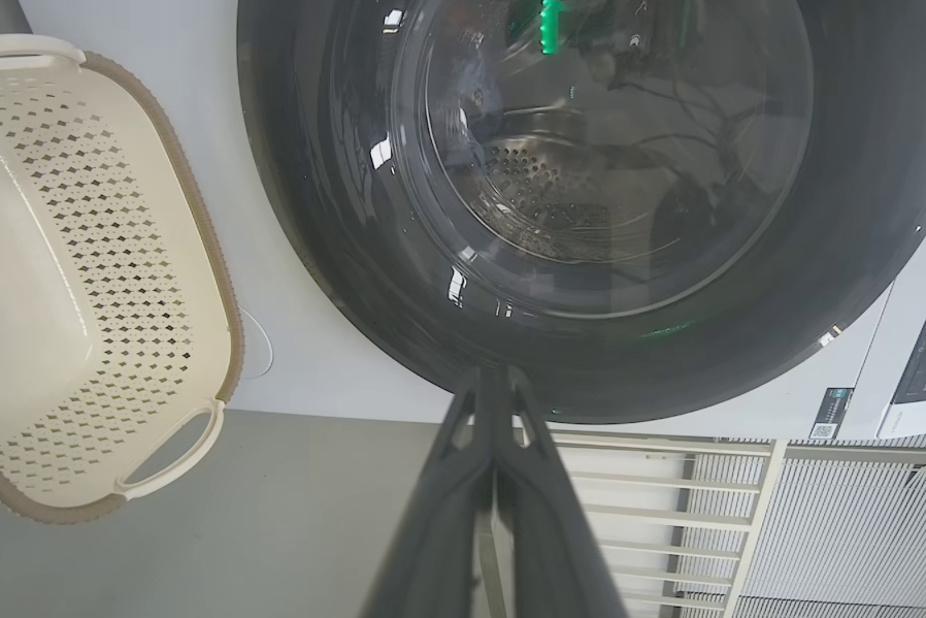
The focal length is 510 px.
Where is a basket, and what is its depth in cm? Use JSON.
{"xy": [46, 324], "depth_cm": 41.9}
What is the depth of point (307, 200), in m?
0.373
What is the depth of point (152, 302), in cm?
44.6
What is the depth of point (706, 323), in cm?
39.2
